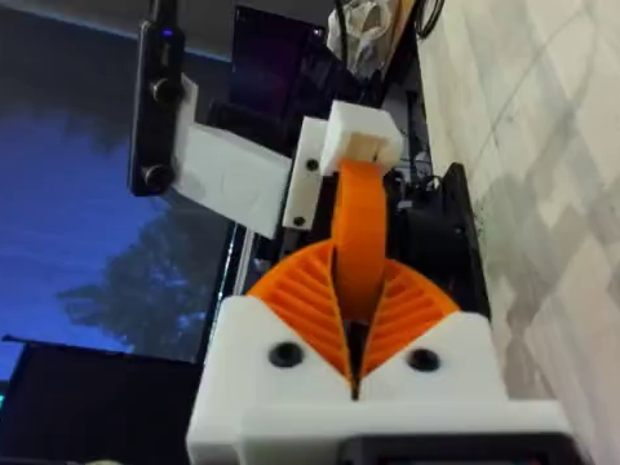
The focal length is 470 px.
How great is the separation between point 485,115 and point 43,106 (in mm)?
2855

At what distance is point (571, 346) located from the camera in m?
0.294

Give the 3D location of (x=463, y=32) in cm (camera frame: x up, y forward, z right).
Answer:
(25.7, 59.3, 19.7)

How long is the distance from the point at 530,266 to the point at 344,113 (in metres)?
0.202

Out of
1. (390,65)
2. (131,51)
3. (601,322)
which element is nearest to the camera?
(601,322)

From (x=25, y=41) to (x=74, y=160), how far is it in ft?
3.060

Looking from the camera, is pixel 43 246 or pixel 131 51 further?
pixel 131 51

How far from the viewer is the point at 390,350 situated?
0.153m

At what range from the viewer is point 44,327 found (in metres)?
2.146

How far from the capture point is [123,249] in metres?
2.415

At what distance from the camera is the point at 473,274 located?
0.423m

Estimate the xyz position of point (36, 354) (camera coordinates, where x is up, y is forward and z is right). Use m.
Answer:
(-0.423, 1.703, -0.943)

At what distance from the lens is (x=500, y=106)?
45.3 cm

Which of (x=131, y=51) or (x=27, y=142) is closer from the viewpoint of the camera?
(x=27, y=142)

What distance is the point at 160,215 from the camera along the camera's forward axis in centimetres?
257.3

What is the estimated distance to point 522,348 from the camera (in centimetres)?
34.6

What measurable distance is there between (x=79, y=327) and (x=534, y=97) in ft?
7.315

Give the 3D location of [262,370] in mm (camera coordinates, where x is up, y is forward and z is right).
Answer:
(-39, 137, -13)

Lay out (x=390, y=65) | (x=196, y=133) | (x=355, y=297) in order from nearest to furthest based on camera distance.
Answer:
(x=355, y=297)
(x=196, y=133)
(x=390, y=65)

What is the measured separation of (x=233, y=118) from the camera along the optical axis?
368 mm

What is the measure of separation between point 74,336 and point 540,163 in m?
2.226

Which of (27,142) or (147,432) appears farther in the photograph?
(27,142)

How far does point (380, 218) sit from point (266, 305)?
2.15 inches
